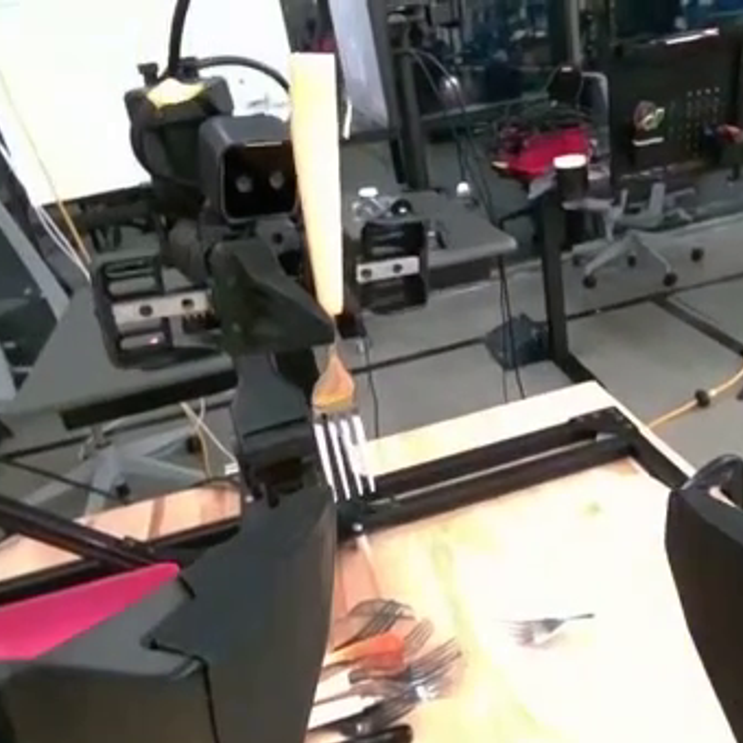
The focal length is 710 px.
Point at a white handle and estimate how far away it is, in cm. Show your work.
Pixel: (311, 66)
Edge pixels: (311, 52), (323, 308)
Size in pixels = √((323 - 311)² + (308 - 52)²) = 256 px
Real size ≈ 11.1 cm
Depth = focal length · real size / size in pixels = 710 · 11.1 / 256 = 30.8 cm
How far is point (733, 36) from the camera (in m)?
2.198
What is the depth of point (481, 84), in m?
3.463
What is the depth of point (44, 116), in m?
2.576
